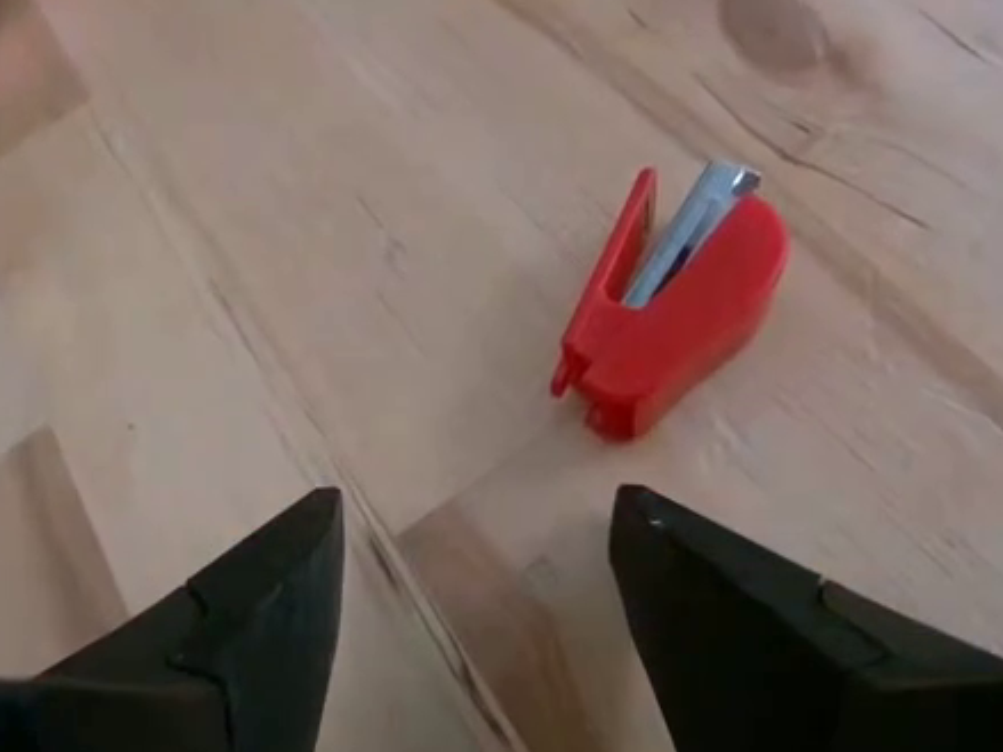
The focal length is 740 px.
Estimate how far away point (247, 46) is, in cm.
15.3
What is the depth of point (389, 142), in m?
0.137
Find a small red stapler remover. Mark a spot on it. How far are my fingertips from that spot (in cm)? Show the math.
Where the fingertips would meet: at (488, 516), depth ~ 10.9 cm
Small red stapler remover: at (668, 318), depth ~ 9.9 cm
Forward = object depth - fingertip depth = 9.9 - 10.9 = -1.0 cm
Right of the fingertips ~ 2.3 cm
Down from the fingertips ~ -2.8 cm
Distance = sqrt(forward**2 + right**2 + down**2) = sqrt((-1.0)**2 + 2.3**2 + (-2.8)**2) = 3.8 cm
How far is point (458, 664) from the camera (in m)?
0.104
